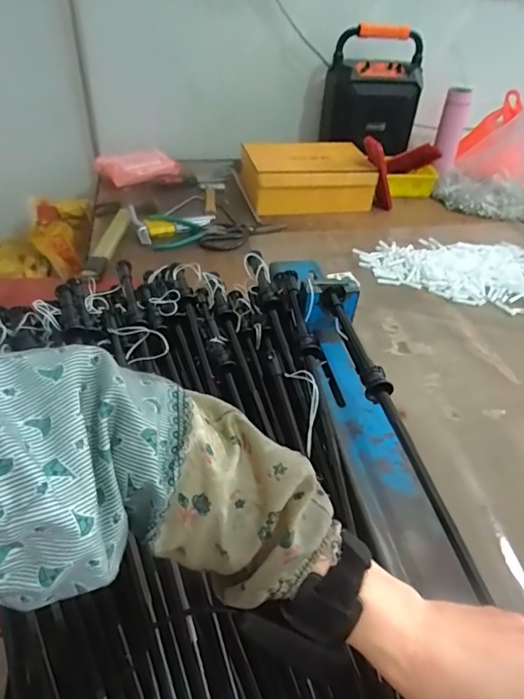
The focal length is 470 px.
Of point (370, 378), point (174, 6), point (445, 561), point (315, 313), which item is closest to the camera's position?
point (445, 561)

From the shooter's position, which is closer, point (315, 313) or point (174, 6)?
point (315, 313)

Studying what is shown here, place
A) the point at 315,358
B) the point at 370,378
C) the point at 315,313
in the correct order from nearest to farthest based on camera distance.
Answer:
the point at 370,378 → the point at 315,358 → the point at 315,313

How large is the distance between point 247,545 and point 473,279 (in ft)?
2.458

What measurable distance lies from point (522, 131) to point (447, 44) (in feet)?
1.413

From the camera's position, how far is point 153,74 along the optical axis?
1.069 m

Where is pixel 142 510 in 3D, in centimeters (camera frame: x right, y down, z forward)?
(-6.3, 8.5, 24.6)

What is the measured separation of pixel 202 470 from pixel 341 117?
119.2 centimetres

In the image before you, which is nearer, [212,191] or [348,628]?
[348,628]

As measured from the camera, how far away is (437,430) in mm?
608

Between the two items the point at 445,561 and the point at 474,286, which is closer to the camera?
the point at 445,561

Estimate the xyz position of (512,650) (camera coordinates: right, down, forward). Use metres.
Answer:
(0.134, 0.161, 0.243)

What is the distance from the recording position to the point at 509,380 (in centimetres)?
67.7

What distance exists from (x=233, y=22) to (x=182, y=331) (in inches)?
32.54

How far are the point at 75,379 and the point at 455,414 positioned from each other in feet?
1.785

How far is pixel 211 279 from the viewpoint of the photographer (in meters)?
0.645

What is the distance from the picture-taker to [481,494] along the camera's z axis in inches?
21.18

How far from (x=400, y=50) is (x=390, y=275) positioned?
1.962ft

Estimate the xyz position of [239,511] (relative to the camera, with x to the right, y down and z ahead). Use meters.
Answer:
(-0.012, 0.089, 0.254)

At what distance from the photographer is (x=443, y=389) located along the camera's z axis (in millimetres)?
659

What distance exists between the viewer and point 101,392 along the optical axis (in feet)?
0.753

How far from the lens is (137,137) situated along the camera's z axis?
118.4cm

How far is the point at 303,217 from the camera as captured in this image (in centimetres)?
105.6
